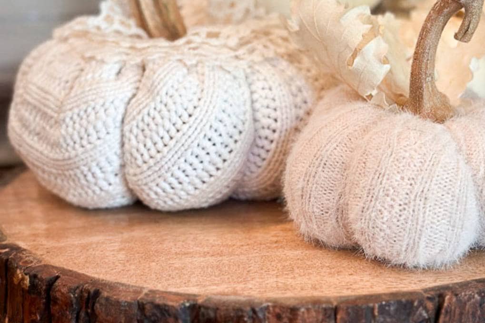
Query: Determine the additional camera distance of the lace trim on pumpkin at pixel (205, 35) over the fuzzy pink knit pumpkin at pixel (423, 181).
Result: That's about 4 in.
Query: What depth would a depth sensor at the camera report for the cream knit sweater pumpkin at pixel (163, 105)?
Result: Its depth is about 25 in.
Query: What's the as-the-crow-flies distance from the wooden pumpkin stem at pixel (450, 2) to the cream knit sweater pumpkin at pixel (163, 105)?
Result: About 5 in apart.
Query: Calculate the distance from the fuzzy pink knit pumpkin at pixel (423, 181) to the lace trim on pumpkin at pixel (205, 35).
Result: I get 6 in.
Query: Range to the wooden pumpkin stem at pixel (450, 2)?
Result: The camera is 23 in from the wooden pumpkin stem at pixel (450, 2).
Query: Can you tell if point (342, 254) is more than 50 in away from the camera?
Result: no
Query: Point (195, 240) closer than 10 in to the lens?
Result: no
